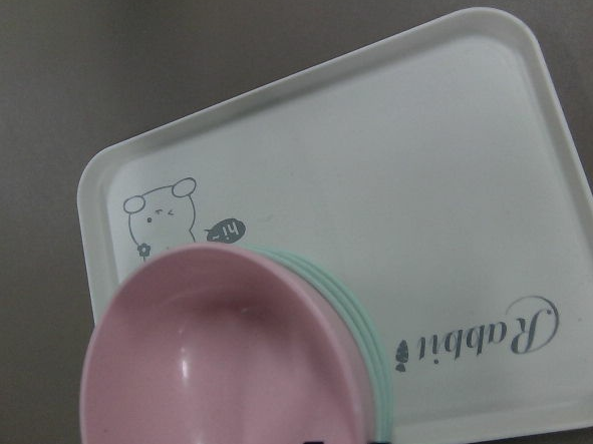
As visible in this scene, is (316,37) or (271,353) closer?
(271,353)

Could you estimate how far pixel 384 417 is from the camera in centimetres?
24.8

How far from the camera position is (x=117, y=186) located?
1.100 feet

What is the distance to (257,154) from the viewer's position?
0.982 feet

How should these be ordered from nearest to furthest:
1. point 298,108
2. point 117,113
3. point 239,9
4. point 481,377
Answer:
point 481,377 < point 298,108 < point 239,9 < point 117,113

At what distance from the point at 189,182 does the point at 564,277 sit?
23.1 cm

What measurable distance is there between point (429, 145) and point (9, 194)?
0.325 metres

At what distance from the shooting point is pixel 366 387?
0.190m

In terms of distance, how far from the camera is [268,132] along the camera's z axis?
0.298 meters

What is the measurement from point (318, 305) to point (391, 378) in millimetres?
76

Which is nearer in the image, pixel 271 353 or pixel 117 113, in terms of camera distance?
pixel 271 353

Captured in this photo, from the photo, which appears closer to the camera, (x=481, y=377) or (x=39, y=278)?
(x=481, y=377)

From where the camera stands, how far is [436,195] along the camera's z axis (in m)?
0.258

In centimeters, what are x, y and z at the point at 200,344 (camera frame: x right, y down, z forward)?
(-5.4, 6.9, 26.2)

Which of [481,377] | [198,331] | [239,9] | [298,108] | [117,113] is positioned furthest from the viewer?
[117,113]

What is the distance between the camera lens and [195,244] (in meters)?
0.227

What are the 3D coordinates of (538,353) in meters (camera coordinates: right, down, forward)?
(0.123, 0.067, 0.234)

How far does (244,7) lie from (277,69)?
0.053 m

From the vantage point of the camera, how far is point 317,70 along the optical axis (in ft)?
0.933

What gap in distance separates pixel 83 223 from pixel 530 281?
0.947 feet

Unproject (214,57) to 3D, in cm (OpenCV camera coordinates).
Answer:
(-5.6, -11.3, 31.7)

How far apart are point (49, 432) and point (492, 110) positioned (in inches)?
14.50

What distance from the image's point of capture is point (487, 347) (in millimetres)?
242
